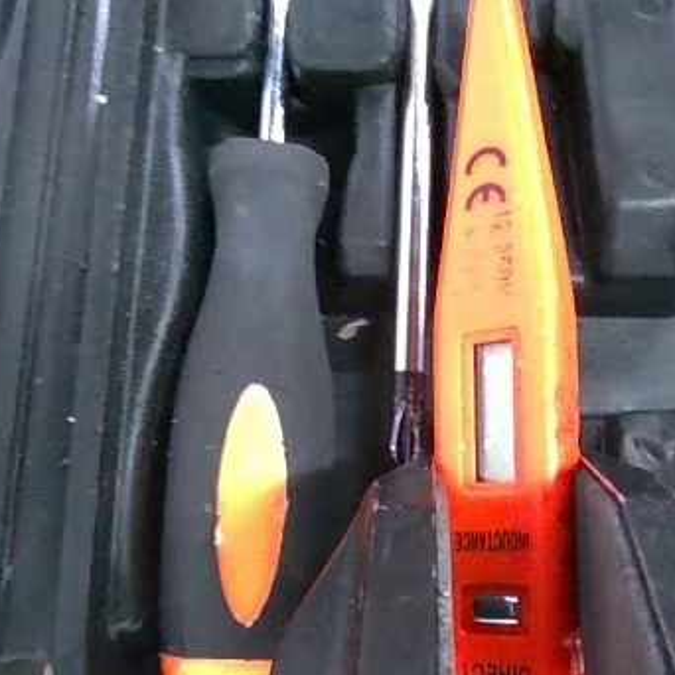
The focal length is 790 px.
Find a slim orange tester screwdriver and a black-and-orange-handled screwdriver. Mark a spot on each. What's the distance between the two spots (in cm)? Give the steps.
Slim orange tester screwdriver: pixel (502, 362), depth ≈ 9.5 cm
Black-and-orange-handled screwdriver: pixel (247, 498), depth ≈ 10.3 cm
Difference in the image plane ≈ 3.7 cm
Depth difference = 10.3 - 9.5 = 0.8 cm
Distance = sqrt(difference in the image plane^2 + depth difference^2) = sqrt(3.7^2 + 0.8^2) = 3.8 cm
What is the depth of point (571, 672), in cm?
9.0
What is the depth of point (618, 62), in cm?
12.3
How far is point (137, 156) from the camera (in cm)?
11.3
